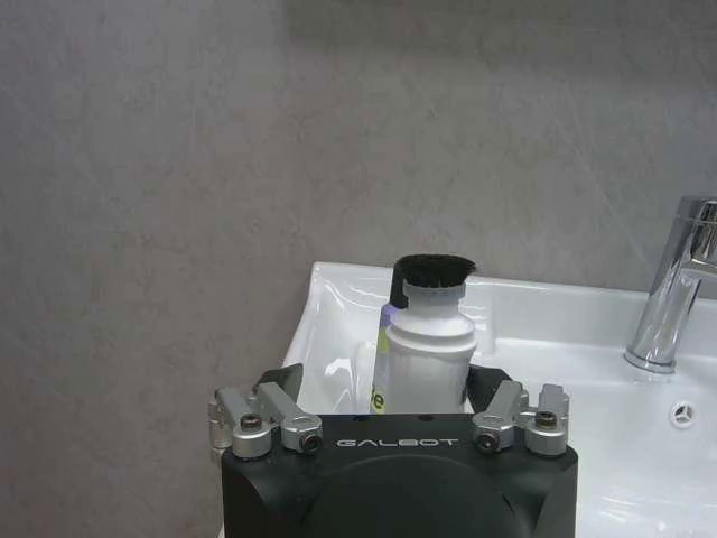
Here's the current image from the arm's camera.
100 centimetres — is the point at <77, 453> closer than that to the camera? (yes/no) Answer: yes
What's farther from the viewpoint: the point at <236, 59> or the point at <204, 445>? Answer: point at <204, 445>
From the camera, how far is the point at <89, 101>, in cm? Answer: 48.1
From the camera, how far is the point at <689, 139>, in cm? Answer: 49.9
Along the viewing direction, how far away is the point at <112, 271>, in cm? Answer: 52.8
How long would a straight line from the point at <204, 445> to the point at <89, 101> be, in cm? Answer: 44.9
